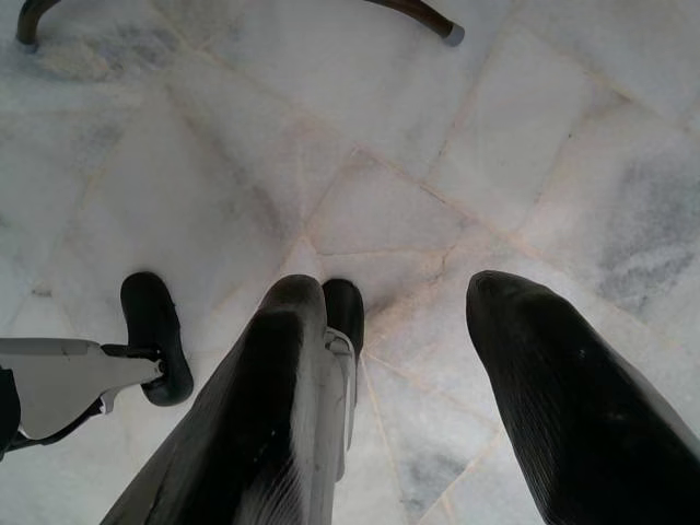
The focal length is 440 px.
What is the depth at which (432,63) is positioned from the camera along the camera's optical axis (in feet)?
2.082

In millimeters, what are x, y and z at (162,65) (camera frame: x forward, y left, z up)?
(655, 282, 292)

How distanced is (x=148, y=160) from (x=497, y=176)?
51.6 cm

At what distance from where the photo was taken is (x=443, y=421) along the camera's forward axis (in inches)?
25.04

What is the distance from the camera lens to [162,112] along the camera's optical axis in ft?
2.154

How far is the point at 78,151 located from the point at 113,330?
278 millimetres

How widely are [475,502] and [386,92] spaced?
1.991ft

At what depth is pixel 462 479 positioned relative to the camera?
63.6 centimetres

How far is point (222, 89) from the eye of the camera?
25.62 inches

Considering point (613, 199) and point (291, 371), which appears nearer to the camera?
point (291, 371)

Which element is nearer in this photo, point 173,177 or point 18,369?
point 18,369

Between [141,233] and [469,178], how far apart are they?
0.493 metres

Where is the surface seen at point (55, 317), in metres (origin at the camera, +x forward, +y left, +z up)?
(0.674, 0.454, -0.088)

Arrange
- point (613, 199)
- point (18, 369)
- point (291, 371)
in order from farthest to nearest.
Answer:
1. point (613, 199)
2. point (18, 369)
3. point (291, 371)

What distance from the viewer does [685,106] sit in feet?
2.031

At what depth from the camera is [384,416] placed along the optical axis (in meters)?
0.642

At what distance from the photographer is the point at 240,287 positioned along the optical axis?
65.4cm

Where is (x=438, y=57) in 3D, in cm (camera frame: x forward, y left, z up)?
(63.4, -12.6, 29.3)

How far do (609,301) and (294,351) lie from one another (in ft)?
2.215

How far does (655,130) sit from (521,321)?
0.706 metres

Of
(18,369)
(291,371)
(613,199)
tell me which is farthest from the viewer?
(613,199)

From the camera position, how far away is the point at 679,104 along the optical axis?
2.033 ft
